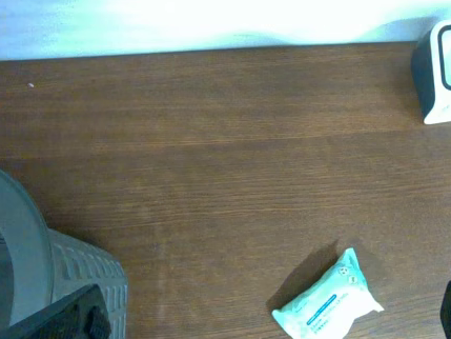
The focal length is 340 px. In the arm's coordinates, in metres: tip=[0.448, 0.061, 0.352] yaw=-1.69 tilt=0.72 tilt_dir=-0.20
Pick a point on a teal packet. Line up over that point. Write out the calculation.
Teal packet: at (315, 318)
Going straight down, the gripper lands at: (255, 278)
Gap right in the picture ≈ 0.075 m
Gap up in the picture ≈ -0.045 m
Picture right, in the arm's axes = (cos(yaw), sin(yaw)) = (cos(-1.69), sin(-1.69)) = (-0.119, -0.993)
Picture up, in the arm's axes = (-sin(yaw), cos(yaw)) = (0.993, -0.119)
Move = gap right × picture right + gap up × picture up = 0.075 × (-0.119, -0.993) + (-0.045) × (0.993, -0.119) = (-0.054, -0.069) m
Goal = tip + move = (0.448, 0.061) + (-0.054, -0.069) = (0.394, -0.008) m
Length of the move = √((-0.054)² + (-0.069)²) = 0.088 m
Lined up to begin with (within 0.02 m)? 0.088 ≥ 0.02, so no
